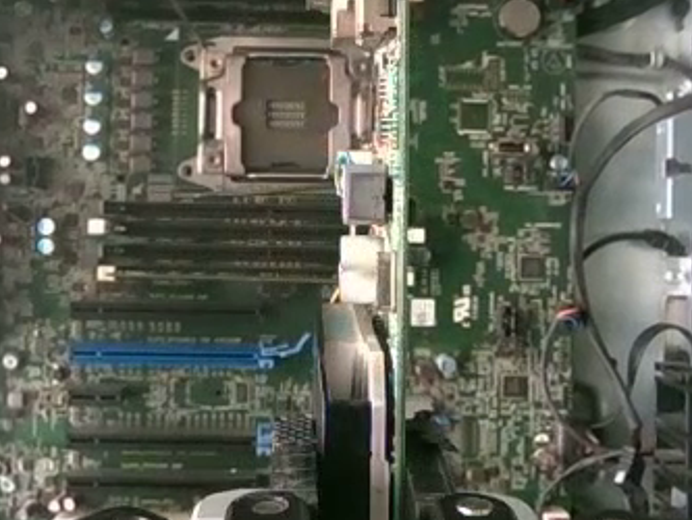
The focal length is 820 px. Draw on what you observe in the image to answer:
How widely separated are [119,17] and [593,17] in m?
0.24

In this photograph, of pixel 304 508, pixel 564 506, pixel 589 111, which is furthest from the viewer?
pixel 564 506

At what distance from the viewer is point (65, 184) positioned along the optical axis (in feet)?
1.27

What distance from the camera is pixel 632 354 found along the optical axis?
39.6 cm

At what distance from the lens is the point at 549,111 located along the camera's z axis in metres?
0.40

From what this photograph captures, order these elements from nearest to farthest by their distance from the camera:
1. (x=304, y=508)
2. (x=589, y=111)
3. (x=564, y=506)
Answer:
(x=304, y=508) < (x=589, y=111) < (x=564, y=506)

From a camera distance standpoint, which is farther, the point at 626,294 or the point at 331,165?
the point at 626,294

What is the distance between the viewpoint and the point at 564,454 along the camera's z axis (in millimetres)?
409

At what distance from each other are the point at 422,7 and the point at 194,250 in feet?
0.53

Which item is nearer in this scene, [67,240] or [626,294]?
[67,240]

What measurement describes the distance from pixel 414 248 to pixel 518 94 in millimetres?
92

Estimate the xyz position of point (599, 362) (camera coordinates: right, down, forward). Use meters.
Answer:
(0.127, 0.051, 0.419)

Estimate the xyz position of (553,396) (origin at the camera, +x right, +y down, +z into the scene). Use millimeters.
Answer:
(102, 66, 410)

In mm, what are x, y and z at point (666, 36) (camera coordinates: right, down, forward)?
(167, -117, 422)

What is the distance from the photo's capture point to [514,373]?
1.338ft

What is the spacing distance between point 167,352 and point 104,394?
0.04 meters

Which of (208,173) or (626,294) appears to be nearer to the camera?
(208,173)

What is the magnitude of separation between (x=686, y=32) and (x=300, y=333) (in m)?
0.25

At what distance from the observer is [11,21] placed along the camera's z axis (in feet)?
1.26

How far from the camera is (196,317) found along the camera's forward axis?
15.50 inches

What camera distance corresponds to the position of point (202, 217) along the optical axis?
1.285 feet

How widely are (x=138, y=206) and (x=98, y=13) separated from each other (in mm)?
96

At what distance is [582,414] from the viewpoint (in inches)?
16.31
